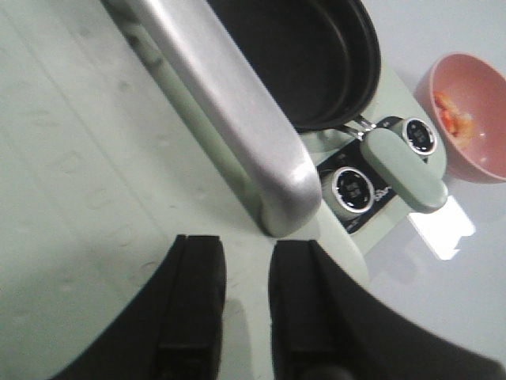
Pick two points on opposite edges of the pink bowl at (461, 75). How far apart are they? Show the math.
Physical size ≈ 12.5 cm
Edge pixels: (460, 53), (460, 177)
Apparent size = 177 − 53 = 124 px
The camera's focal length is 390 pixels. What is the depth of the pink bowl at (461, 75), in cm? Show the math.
Distance = focal length × physical size / apparent size = 390 × 12.5 / 124 = 39.3 cm
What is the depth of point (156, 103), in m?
0.173
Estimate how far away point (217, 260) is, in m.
0.101
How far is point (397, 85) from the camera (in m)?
0.340
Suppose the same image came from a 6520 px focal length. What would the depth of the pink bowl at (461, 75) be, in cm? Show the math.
Distance = focal length × physical size / apparent size = 6520 × 12.5 / 124 = 657.3 cm
